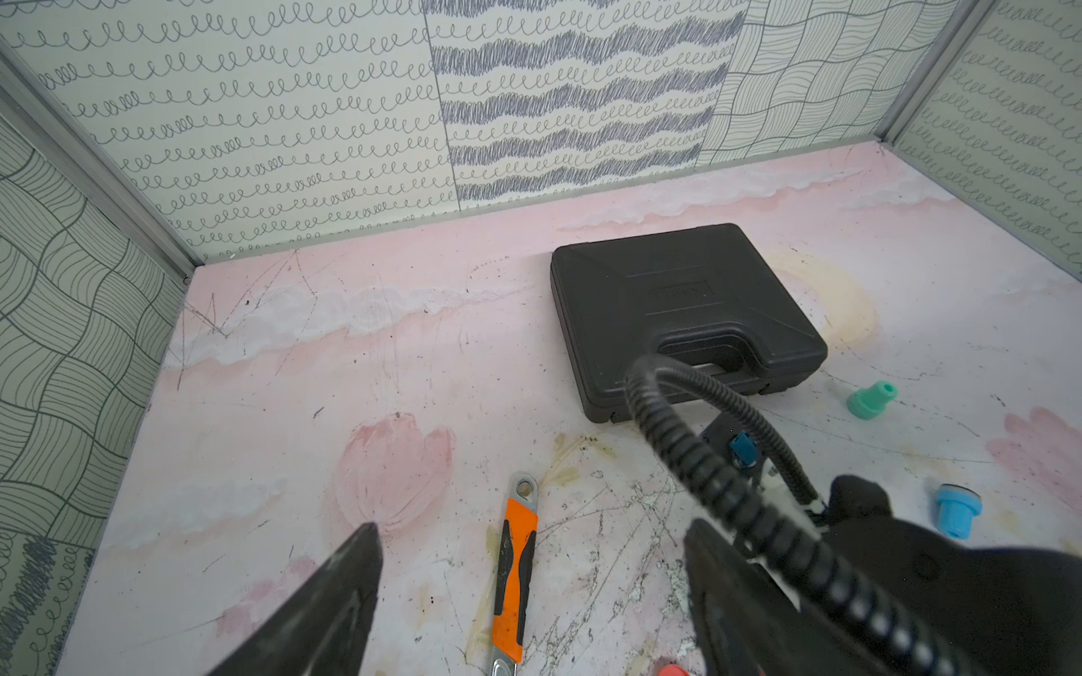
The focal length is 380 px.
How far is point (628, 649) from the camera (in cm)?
27.9
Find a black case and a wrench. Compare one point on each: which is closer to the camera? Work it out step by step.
Black case: pixel (673, 311), depth ≈ 37.5 cm
Wrench: pixel (514, 579), depth ≈ 29.3 cm
Compare the depths: 29.3 < 37.5
Closer: wrench
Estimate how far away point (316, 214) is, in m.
0.54
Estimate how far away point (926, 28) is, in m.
0.59
